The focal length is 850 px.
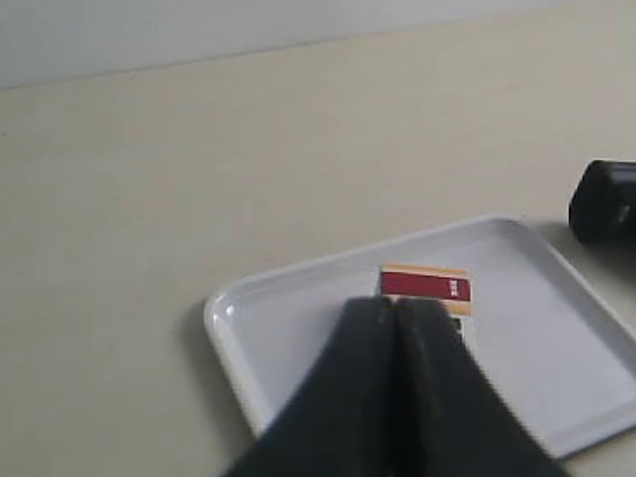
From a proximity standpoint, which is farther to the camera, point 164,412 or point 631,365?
point 631,365

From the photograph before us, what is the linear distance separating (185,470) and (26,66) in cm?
41.4

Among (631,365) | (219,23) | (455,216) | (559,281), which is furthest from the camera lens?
(219,23)

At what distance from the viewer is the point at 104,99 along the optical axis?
0.750 metres

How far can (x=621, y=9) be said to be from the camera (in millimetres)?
985

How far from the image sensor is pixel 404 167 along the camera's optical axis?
0.705 m

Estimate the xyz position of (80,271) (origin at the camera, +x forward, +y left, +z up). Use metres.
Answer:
(0.592, 0.157, -0.020)

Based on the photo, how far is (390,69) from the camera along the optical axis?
82.8 centimetres

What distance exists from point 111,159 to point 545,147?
372 mm

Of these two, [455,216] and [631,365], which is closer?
[631,365]

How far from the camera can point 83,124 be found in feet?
2.359

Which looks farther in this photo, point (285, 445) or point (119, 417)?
point (119, 417)

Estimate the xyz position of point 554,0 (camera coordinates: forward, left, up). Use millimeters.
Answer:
(958, -277, 279)

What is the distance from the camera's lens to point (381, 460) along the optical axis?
90mm

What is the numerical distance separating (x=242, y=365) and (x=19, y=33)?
1.214 feet

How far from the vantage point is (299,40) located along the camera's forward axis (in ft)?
2.762

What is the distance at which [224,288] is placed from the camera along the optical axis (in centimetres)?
57.1

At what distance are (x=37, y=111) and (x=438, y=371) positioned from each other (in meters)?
0.692

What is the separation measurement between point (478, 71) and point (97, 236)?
0.423m

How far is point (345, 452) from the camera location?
0.265 ft

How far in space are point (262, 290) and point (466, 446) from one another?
501 millimetres

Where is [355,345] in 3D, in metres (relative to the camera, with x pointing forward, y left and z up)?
(0.102, -0.005, -0.012)

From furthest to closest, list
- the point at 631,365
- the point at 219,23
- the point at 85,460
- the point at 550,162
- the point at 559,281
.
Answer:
1. the point at 219,23
2. the point at 550,162
3. the point at 559,281
4. the point at 631,365
5. the point at 85,460
